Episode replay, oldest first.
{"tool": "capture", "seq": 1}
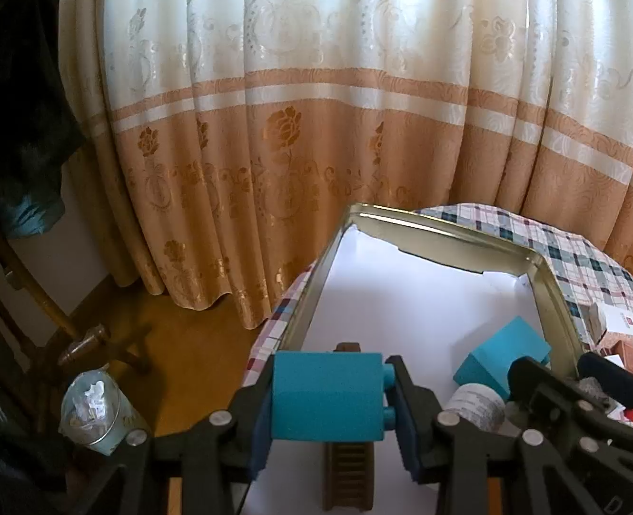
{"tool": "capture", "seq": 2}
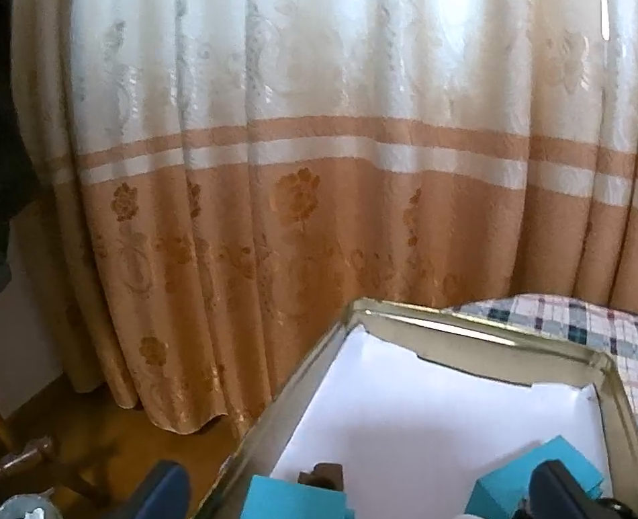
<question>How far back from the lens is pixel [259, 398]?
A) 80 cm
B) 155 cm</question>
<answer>A) 80 cm</answer>
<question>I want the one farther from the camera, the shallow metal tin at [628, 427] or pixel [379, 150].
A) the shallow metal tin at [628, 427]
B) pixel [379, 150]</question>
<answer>B) pixel [379, 150]</answer>
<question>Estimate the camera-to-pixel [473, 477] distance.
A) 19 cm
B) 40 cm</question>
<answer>A) 19 cm</answer>
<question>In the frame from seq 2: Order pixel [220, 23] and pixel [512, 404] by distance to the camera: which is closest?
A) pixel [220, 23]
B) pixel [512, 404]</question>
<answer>B) pixel [512, 404]</answer>
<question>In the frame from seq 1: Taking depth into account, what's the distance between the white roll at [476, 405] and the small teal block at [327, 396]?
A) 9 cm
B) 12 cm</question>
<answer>A) 9 cm</answer>
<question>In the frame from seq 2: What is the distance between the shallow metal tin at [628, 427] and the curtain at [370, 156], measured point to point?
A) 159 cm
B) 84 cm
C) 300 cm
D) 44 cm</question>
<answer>D) 44 cm</answer>
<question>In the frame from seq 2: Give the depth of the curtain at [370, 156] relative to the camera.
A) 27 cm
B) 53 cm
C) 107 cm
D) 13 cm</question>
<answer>B) 53 cm</answer>
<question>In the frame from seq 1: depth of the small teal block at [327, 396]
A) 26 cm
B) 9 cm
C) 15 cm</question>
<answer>B) 9 cm</answer>
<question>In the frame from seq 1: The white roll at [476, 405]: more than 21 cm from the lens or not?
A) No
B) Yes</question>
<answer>A) No</answer>
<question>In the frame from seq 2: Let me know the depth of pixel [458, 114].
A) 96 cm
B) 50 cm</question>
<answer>B) 50 cm</answer>
